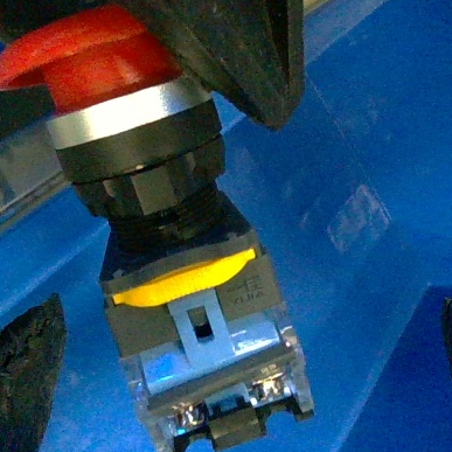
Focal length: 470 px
| fingertip centering move for the red button (millimeters; count right and up as positive) | (-26, 54) |
